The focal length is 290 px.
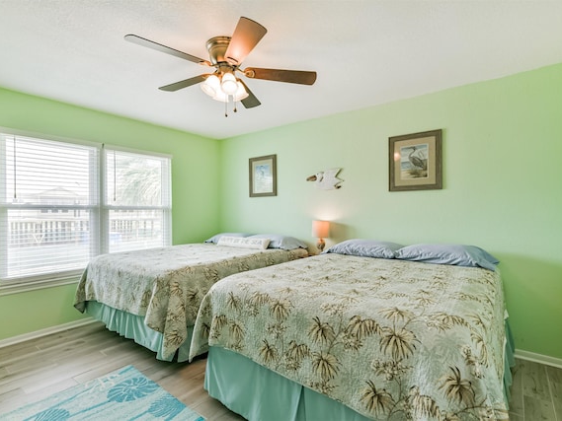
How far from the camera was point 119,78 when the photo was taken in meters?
2.54

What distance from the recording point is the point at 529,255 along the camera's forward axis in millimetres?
2456

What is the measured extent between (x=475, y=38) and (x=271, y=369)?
2476 millimetres

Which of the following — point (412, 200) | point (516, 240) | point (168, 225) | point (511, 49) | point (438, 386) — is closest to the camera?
point (438, 386)

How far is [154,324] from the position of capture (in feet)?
7.27

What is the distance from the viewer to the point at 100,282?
2.86m

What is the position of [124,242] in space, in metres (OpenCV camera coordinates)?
(-1.93, 0.39, 3.60)

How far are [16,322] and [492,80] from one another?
4963 millimetres

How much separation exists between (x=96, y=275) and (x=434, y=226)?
11.2 feet

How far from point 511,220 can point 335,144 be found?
1.91 m

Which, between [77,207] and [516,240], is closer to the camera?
[516,240]

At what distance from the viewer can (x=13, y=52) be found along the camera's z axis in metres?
2.13

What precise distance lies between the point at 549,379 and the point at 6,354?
4.41 metres

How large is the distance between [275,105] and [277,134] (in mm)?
875

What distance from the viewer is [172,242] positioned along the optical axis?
412cm

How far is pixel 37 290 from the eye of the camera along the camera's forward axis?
9.57 feet

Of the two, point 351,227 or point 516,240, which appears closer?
point 516,240

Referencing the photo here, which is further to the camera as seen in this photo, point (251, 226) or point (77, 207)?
point (251, 226)

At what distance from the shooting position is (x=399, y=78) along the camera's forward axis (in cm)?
258

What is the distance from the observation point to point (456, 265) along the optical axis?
235 cm

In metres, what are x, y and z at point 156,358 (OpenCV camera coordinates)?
(-1.04, 1.24, 2.44)

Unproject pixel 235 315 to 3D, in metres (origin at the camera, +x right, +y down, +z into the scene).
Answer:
(-0.27, 0.62, 1.72)

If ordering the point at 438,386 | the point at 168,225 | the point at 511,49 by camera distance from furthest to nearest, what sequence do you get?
the point at 168,225 > the point at 511,49 > the point at 438,386
